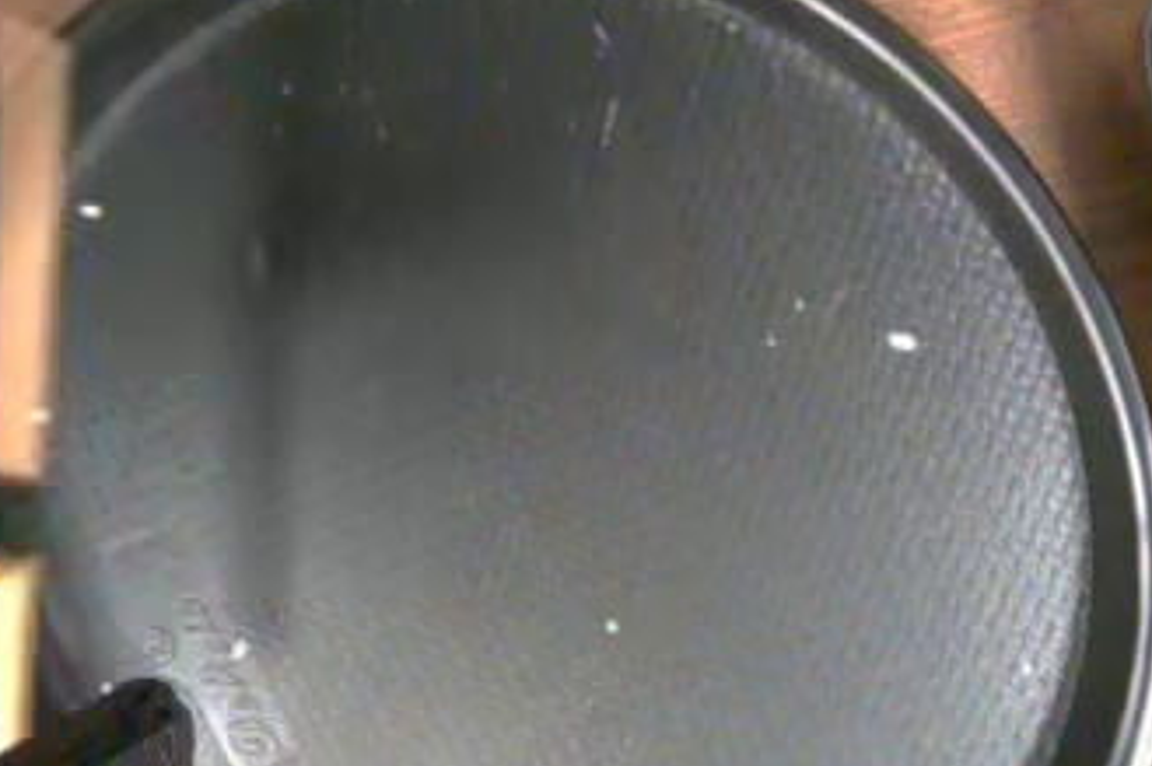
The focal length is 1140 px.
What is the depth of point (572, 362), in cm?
31.0
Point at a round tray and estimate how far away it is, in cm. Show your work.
Pixel: (607, 403)
Opposite edges: (50, 419), (1146, 419)
Apparent size = 1146 − 50 = 1096 px
True size ≈ 31.4 cm
Distance = focal length × true size / apparent size = 1140 × 31.4 / 1096 = 32.7 cm
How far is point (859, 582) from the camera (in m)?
0.306
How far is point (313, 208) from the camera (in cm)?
31.7
